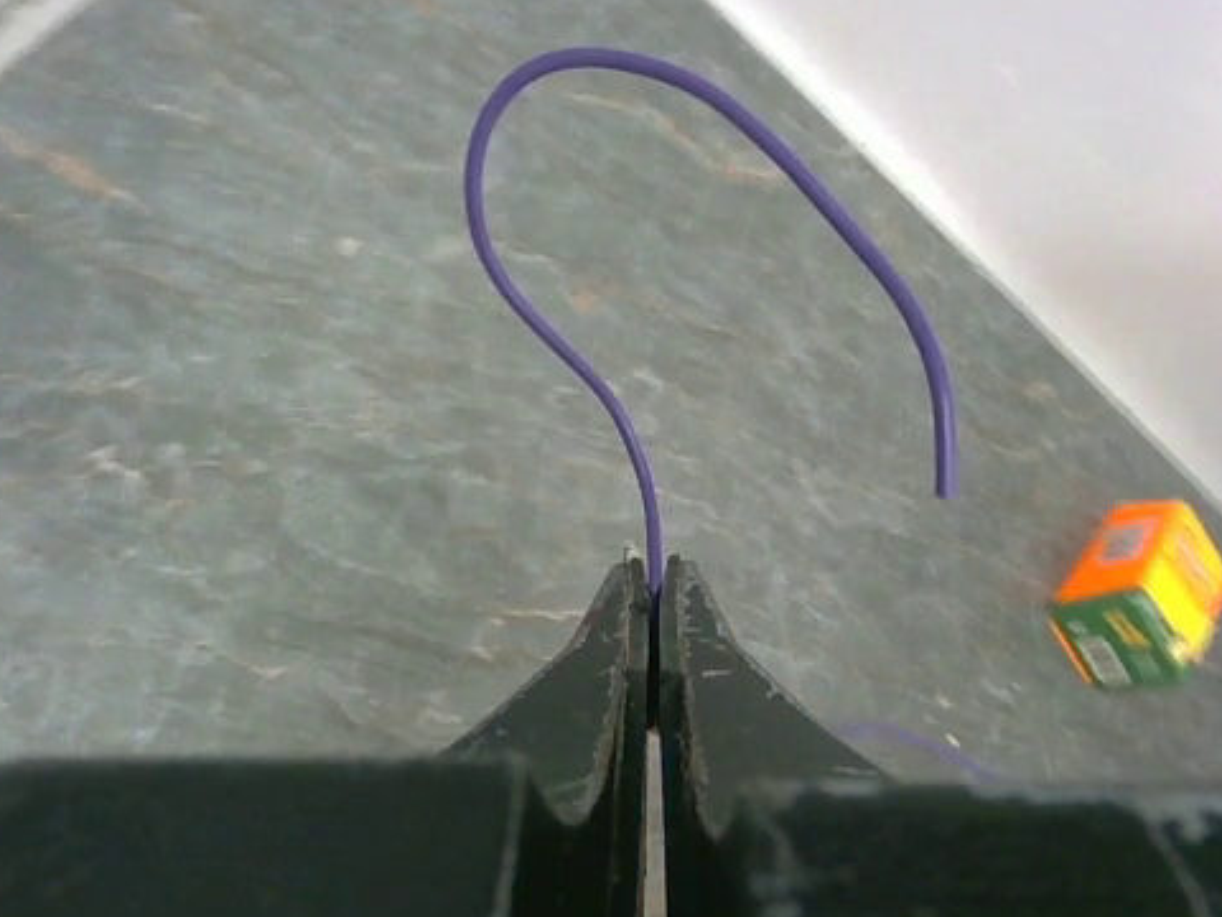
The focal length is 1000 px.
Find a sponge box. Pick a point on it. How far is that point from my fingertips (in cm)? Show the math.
Where the fingertips would meet: pixel (654, 592), depth ≈ 14.9 cm
Sponge box: pixel (1139, 610), depth ≈ 65.1 cm
Ahead = object depth − fingertip depth = 65.1 − 14.9 = 50.2 cm
Right of the fingertips ≈ 31.0 cm
Down from the fingertips ≈ 7.8 cm
Straight-line distance = √(ahead² + right² + down²) = √(50.2² + 31.0² + 7.8²) = 59.5 cm
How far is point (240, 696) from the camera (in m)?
0.40
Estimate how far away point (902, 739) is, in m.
0.59
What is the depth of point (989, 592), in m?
0.67
